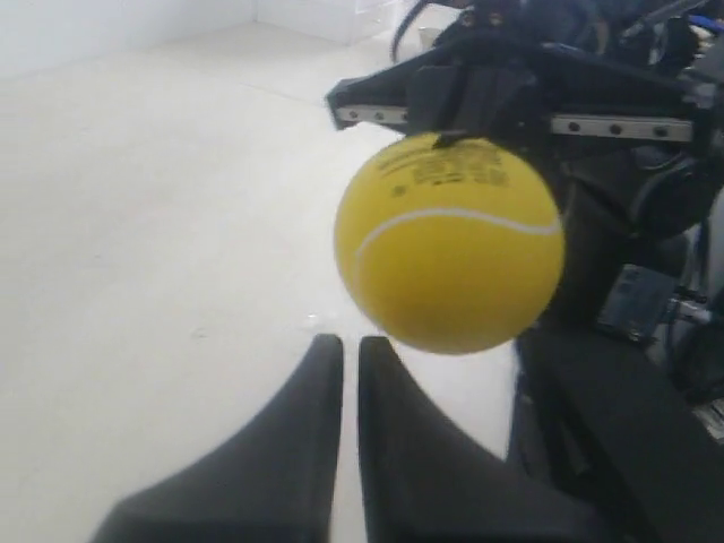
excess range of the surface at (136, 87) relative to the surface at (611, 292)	37 centimeters
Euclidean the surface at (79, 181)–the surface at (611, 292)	51 centimeters
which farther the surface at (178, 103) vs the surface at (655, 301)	the surface at (178, 103)
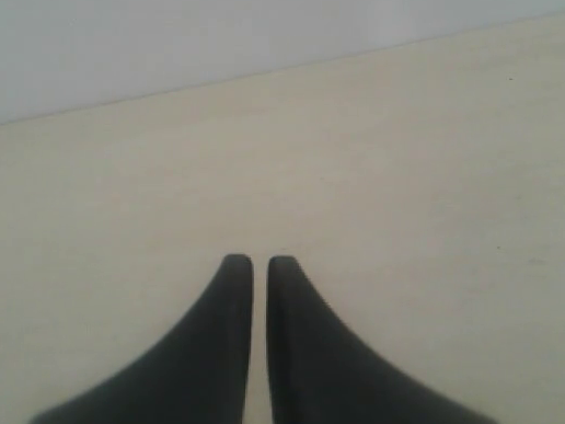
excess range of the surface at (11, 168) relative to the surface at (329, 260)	17 centimeters
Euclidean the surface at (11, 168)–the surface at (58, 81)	10 centimeters
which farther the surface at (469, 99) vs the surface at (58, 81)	the surface at (58, 81)
